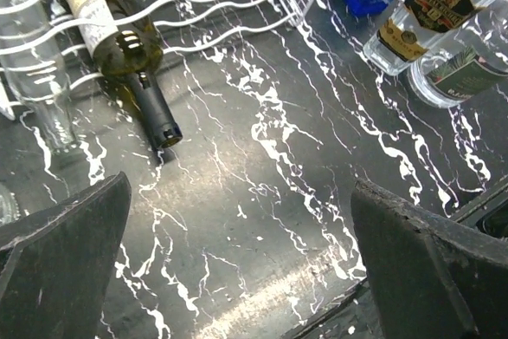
To back the gripper away from the black-and-gold whisky label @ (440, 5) along the image's horizontal axis, should it move left or right? Return JSON.
=> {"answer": "left"}
Quick one: is the gripper right or left of the wine bottle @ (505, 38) in the frame? Return JSON.
=> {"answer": "left"}
